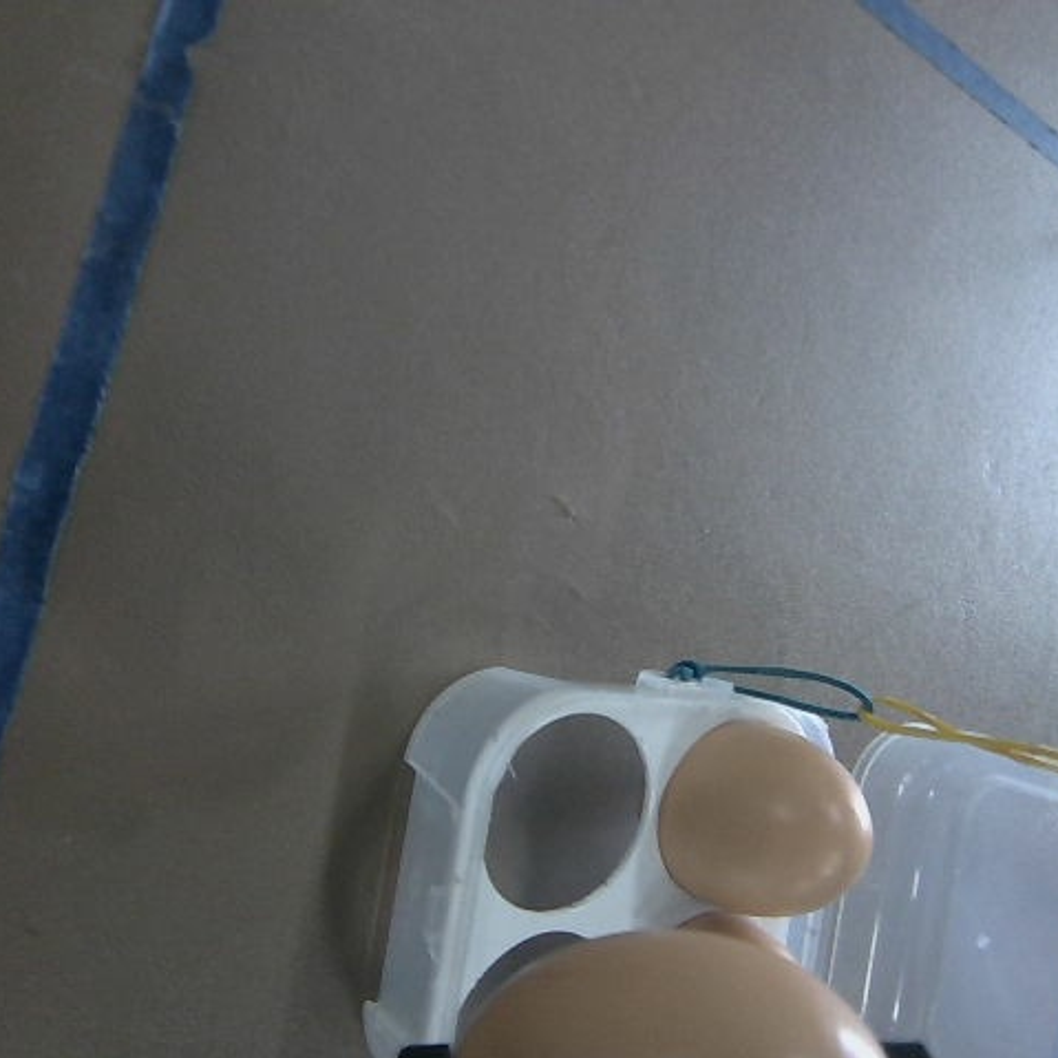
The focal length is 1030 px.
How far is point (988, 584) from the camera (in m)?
0.35
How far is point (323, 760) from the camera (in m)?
0.21
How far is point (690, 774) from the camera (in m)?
0.23
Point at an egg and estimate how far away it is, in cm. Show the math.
Pixel: (763, 818)
Opposite edges: (670, 777), (860, 872)
Size in pixels = √((860 − 670)² + (872 − 777)²) = 212 px
Real size ≈ 4.6 cm
Distance from the camera = focal length × real size / size in pixels = 1030 × 4.6 / 212 = 22.3 cm
